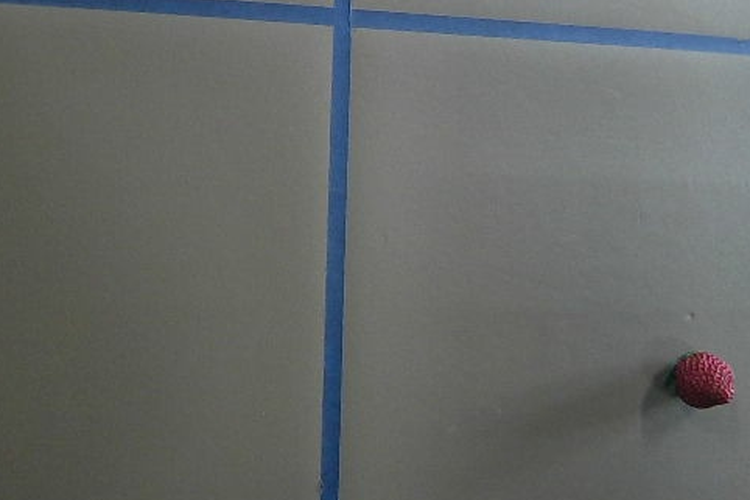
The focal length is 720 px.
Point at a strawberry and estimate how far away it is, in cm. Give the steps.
Pixel: (702, 376)
Edges: (702, 352), (702, 407)
Size in pixels = 407 - 352 = 55 px
Physical size ≈ 2.9 cm
Depth = focal length × physical size / size in pixels = 720 × 2.9 / 55 = 38.0 cm
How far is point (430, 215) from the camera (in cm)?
39.6
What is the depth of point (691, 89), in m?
0.421
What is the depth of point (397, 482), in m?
0.391
